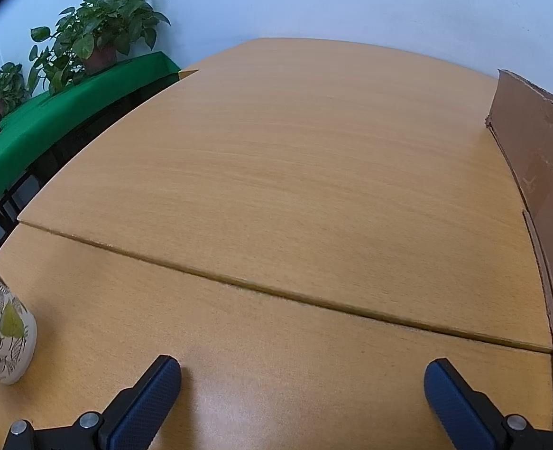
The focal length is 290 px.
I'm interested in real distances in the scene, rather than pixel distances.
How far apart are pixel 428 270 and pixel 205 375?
0.12 m

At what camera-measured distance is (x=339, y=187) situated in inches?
7.46

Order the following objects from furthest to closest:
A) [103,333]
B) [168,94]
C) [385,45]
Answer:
[385,45] > [168,94] > [103,333]

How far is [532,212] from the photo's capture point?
0.16 metres

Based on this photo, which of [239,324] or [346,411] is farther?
[239,324]

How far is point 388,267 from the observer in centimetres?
14.2

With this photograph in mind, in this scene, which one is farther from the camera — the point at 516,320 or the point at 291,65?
the point at 291,65

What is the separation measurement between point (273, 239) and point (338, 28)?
0.75m

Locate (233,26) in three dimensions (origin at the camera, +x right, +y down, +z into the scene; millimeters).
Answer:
(-140, -600, 724)

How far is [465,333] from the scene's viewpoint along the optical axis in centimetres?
11.1

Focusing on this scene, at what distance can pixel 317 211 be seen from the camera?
0.573 feet

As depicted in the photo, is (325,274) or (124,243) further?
(124,243)

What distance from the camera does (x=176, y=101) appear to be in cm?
34.5

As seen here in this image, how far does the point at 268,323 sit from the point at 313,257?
4.3 cm

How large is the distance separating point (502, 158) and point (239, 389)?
30.7 centimetres

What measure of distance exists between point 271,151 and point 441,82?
15.12 inches

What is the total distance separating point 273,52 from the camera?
53.1 cm

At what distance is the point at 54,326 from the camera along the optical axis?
129mm

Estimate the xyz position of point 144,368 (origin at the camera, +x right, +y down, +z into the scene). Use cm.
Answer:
(-6.3, 6.3, 11.3)

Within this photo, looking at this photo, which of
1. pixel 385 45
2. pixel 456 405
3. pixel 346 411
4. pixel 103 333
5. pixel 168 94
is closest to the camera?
pixel 456 405

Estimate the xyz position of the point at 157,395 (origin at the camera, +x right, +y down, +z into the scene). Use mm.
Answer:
(-45, 59, 86)

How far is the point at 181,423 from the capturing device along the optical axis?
94 mm

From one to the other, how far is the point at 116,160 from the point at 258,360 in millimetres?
236
